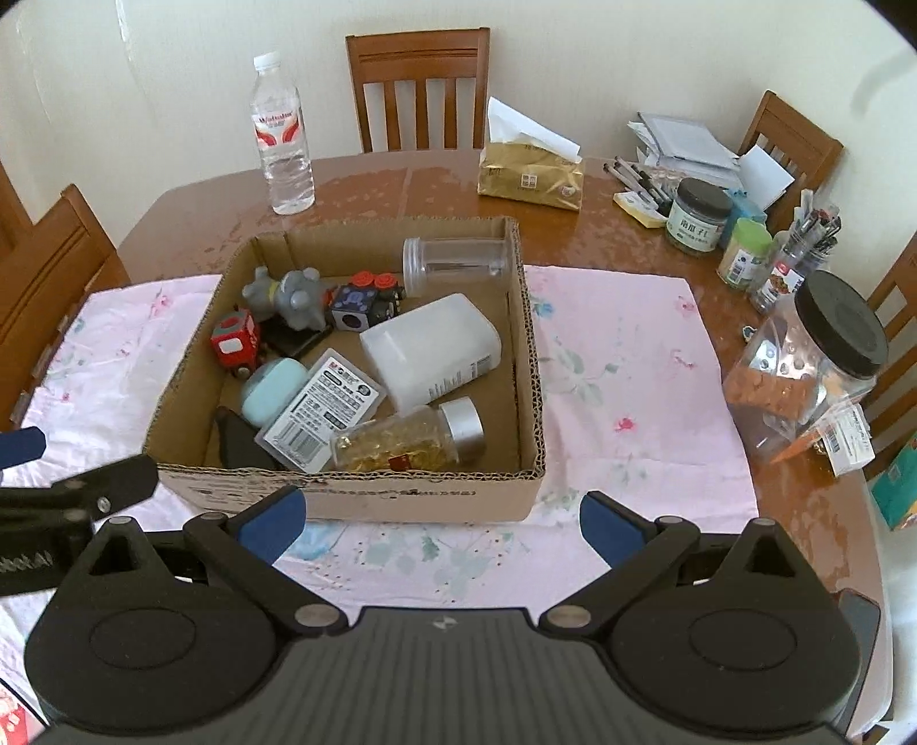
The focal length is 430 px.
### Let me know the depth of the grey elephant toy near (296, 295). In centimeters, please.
roughly 31.9 centimeters

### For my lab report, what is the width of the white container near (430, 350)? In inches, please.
roughly 3.4 inches

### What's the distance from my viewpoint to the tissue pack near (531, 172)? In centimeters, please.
roughly 45.7 centimeters

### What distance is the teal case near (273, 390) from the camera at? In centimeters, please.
roughly 29.3 centimeters

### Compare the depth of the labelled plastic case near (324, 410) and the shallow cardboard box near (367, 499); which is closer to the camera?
the shallow cardboard box

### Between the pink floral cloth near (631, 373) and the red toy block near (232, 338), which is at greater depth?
the pink floral cloth

